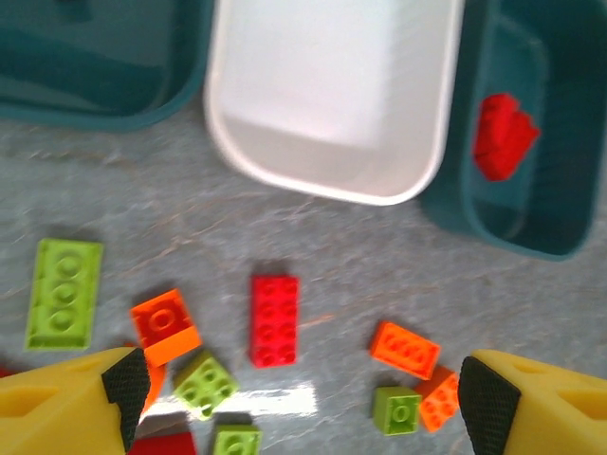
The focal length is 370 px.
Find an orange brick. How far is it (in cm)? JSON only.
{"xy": [396, 346], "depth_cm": 31.5}
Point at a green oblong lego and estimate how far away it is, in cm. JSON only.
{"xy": [68, 264], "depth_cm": 22.1}
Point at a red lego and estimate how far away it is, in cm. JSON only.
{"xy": [275, 293], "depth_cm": 26.4}
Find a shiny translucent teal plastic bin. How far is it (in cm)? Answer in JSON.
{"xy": [538, 51], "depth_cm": 38.4}
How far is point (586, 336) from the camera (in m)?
0.44
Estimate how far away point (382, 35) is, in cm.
31.1
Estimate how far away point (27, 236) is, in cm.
22.0
